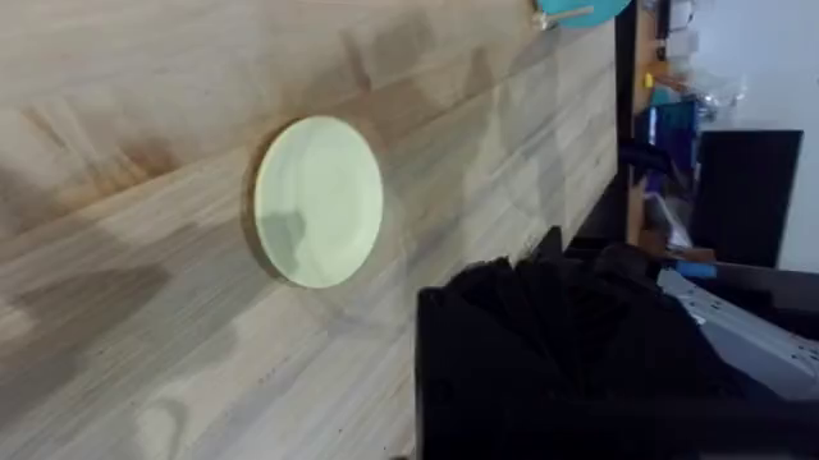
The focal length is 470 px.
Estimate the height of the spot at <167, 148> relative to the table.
0.0 cm
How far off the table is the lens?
23.7 cm
